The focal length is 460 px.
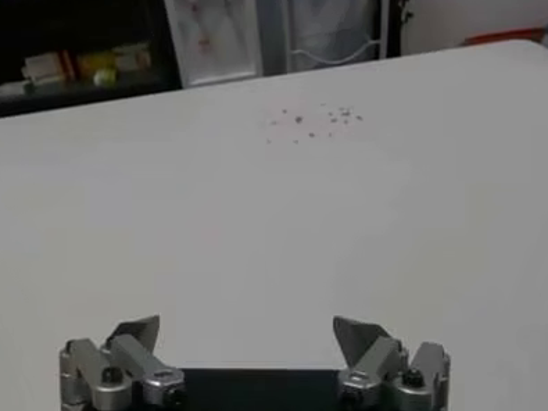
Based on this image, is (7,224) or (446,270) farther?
(7,224)

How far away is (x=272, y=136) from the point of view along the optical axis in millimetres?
527

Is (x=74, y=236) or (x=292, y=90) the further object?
(x=292, y=90)

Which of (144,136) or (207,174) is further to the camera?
(144,136)

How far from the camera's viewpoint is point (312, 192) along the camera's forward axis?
0.43m

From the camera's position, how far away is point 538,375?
0.27 m

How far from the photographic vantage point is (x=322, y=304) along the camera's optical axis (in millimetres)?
320

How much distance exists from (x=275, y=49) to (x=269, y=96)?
1.42 metres

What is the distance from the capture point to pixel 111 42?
1.88 m

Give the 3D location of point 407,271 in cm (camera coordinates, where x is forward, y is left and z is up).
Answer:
(34.0, -9.5, -4.8)

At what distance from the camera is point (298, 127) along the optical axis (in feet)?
1.77

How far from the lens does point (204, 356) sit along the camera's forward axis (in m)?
0.29

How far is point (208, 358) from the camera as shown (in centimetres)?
29.1

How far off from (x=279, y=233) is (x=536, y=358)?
0.20 metres

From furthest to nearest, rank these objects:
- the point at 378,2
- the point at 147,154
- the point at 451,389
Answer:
the point at 378,2 > the point at 147,154 > the point at 451,389

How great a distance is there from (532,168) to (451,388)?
248 mm

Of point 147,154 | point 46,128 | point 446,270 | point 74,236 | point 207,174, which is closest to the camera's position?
point 446,270

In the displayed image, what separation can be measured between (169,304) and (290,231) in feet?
0.39

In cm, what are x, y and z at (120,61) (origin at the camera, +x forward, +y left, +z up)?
(182.1, 63.4, 58.9)

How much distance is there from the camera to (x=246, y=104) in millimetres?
607

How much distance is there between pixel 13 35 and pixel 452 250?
2.07 metres

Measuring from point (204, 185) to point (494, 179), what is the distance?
0.27m

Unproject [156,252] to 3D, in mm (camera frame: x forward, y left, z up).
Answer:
(382, 102, -40)
